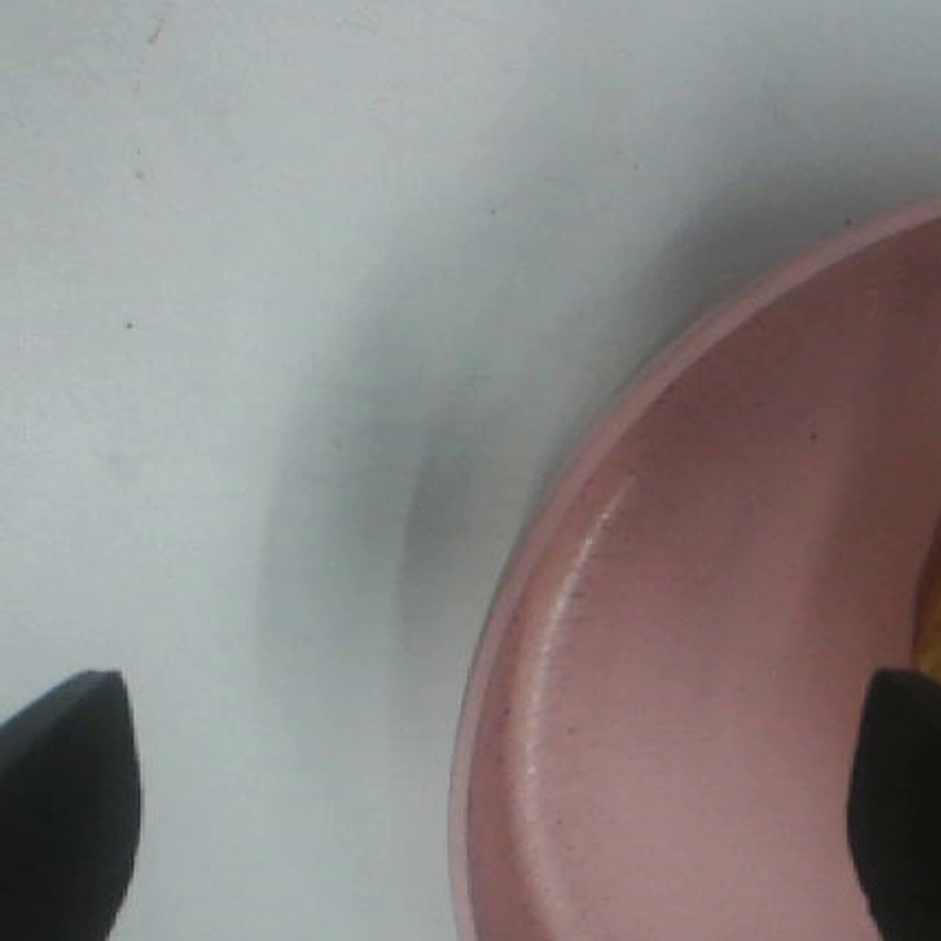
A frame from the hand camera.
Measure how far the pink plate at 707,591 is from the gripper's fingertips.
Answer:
Estimated at 10.0 centimeters.
